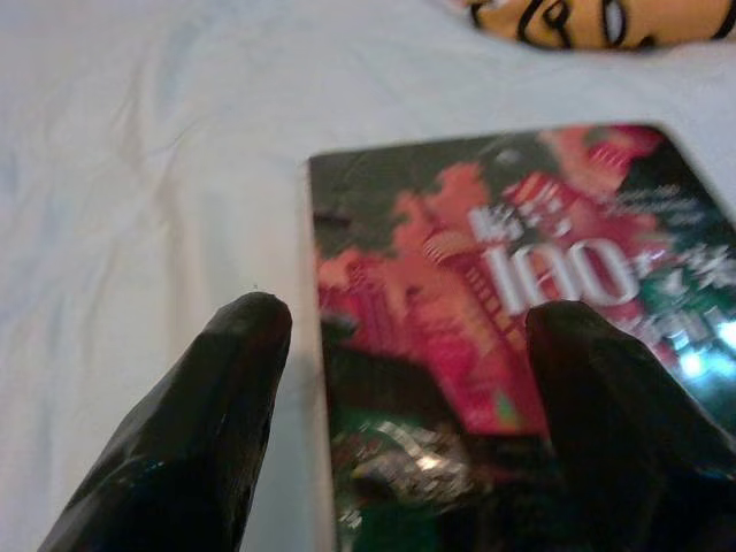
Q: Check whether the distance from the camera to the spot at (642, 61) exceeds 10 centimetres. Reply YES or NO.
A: YES.
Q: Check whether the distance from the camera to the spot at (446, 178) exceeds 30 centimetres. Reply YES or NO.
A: NO.
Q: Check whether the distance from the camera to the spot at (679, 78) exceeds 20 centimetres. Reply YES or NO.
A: YES.
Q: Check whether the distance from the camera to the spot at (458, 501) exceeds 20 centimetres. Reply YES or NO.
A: NO.
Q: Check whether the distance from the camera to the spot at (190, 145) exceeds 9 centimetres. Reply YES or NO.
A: YES.
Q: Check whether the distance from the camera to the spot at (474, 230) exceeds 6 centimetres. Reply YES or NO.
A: YES.
